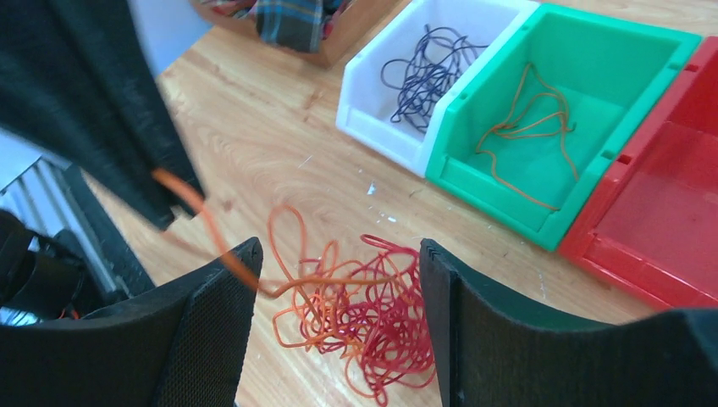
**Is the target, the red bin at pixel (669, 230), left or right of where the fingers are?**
That's right.

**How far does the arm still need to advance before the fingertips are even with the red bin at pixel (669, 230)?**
It's 7.9 cm.

